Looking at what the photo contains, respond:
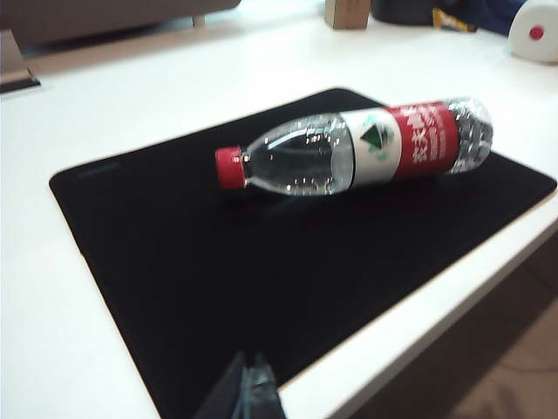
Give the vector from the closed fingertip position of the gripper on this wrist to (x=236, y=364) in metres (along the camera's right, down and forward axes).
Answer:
(-0.017, 0.044, 0.116)

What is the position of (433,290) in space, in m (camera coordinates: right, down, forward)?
(0.093, 0.050, 0.251)

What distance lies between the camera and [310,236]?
0.934ft

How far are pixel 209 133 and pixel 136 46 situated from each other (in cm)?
34.3

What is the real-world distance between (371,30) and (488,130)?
478 millimetres

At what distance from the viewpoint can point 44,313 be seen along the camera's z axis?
242mm

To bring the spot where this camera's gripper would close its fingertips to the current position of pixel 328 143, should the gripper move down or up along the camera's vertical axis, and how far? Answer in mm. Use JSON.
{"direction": "up", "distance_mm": 86}

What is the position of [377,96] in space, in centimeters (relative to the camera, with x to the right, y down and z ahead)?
(11.2, -14.1, 49.1)

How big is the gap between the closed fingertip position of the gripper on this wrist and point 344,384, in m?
0.128

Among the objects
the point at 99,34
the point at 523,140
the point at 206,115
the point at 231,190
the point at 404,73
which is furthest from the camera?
the point at 99,34

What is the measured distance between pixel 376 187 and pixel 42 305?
25.4cm

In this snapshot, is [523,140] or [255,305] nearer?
[255,305]

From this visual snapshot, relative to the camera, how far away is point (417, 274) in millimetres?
258

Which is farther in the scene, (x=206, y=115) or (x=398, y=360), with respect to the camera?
(x=206, y=115)

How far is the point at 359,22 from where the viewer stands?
0.736 metres

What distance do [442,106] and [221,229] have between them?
20.0cm

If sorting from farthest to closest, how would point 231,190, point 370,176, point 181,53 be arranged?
point 181,53 > point 231,190 > point 370,176

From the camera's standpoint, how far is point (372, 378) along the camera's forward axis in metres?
0.209

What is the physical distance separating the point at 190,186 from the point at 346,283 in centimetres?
16.1

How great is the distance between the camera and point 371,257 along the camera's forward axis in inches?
10.58

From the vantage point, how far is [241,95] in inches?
19.53

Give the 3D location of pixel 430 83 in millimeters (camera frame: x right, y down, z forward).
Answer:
(190, -168, 525)

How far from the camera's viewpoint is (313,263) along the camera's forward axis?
0.266m

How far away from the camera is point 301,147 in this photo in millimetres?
286

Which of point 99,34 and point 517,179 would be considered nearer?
point 517,179

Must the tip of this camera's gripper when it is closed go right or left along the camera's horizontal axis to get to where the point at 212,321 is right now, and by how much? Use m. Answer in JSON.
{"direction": "left", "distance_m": 0.034}

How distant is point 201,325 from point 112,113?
0.328 m
